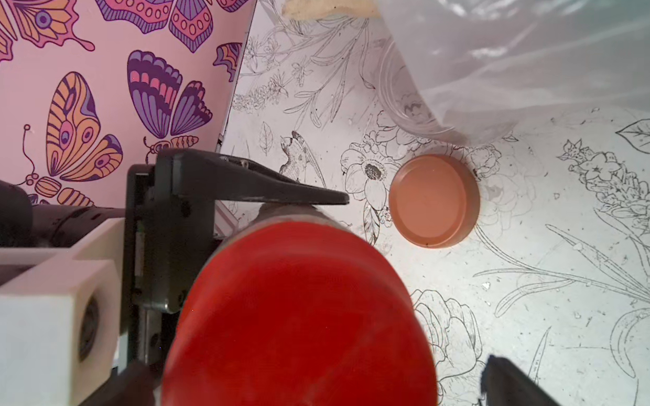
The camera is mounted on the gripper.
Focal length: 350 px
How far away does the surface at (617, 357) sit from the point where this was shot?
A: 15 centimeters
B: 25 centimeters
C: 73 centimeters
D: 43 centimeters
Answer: B
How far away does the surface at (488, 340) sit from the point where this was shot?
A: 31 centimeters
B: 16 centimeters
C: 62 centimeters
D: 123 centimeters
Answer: A
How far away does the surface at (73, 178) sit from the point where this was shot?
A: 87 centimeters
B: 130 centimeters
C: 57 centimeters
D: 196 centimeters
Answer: C
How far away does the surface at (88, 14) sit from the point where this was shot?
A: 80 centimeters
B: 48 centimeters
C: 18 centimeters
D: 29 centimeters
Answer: B
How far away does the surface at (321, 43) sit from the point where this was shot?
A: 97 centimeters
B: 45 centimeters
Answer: B
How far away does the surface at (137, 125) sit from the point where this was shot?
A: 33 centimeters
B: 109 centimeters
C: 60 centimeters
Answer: C
